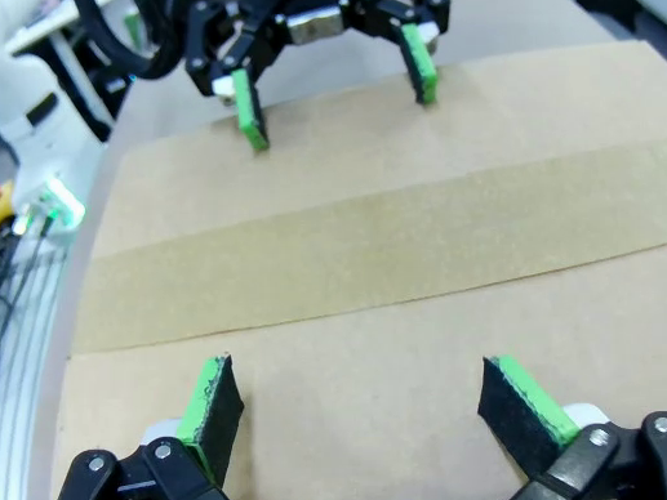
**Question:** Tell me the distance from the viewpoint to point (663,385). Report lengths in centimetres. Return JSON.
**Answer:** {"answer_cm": 11.9}

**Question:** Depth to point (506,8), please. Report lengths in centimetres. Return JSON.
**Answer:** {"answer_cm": 51.1}

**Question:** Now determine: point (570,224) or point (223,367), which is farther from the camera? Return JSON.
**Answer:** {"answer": "point (570,224)"}

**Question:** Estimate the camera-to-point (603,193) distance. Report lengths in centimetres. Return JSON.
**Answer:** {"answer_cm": 17.0}

